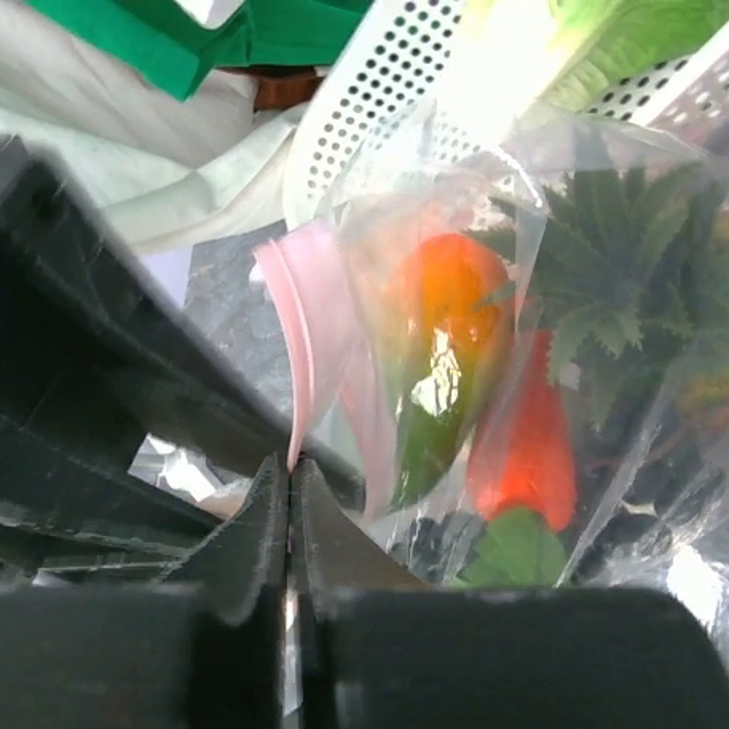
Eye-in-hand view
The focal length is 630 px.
By how much, and which way, is the white perforated plastic basket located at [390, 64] off to the side of the gripper in mm? A rough figure will do. Return JSON. Use signs: + is right. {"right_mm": 74}
The white perforated plastic basket: how far in front of the fingers, along the direction the hand points in mm? A rough figure will do. Return JSON. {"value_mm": 415}
